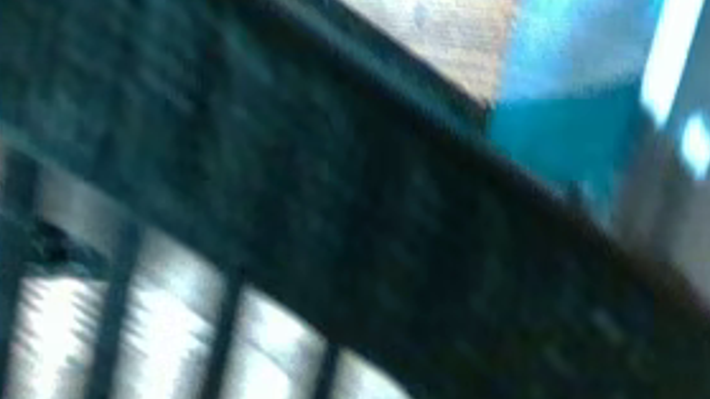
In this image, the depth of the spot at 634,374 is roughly 3.6 centimeters.
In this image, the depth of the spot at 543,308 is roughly 3.4 centimeters.
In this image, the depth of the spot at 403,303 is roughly 3.3 centimeters.
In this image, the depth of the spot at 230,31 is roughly 3.0 centimeters.
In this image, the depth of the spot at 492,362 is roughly 3.4 centimeters.
